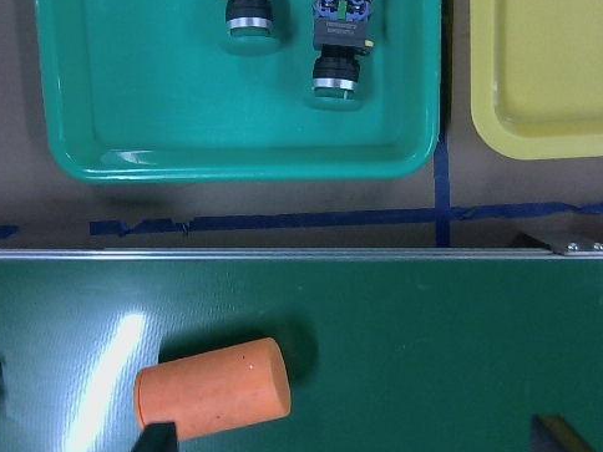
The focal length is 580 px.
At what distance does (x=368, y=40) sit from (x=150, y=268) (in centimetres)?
19.0

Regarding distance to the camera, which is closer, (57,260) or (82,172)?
(57,260)

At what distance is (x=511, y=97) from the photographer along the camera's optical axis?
0.38 metres

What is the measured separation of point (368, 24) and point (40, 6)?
20.4 cm

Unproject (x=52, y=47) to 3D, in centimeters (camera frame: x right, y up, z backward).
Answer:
(-15.7, 11.2, -36.6)

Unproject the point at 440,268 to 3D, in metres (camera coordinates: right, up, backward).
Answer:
(0.081, -0.025, -0.337)

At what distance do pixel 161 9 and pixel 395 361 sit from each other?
27.1 cm

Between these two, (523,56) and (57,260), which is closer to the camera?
(57,260)

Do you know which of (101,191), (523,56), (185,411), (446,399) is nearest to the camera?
(185,411)

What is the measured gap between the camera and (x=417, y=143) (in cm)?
37.1

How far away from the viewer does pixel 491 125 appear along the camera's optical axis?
0.36 m

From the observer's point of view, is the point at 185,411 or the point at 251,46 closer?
the point at 185,411

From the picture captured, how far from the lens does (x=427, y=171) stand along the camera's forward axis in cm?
39.5

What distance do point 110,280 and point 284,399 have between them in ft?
0.41

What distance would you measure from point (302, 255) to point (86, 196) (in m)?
0.17

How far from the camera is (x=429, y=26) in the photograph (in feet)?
1.16

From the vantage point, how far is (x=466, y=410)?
35.3 cm

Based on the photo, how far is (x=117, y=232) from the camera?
0.41m

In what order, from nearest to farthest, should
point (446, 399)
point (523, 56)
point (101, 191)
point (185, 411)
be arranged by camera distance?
point (185, 411)
point (446, 399)
point (523, 56)
point (101, 191)

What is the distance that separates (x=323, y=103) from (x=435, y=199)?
103 mm

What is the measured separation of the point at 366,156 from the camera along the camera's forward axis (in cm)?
38.1

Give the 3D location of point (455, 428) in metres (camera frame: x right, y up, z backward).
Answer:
(0.094, -0.124, -0.355)

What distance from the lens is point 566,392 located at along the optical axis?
34.8 cm
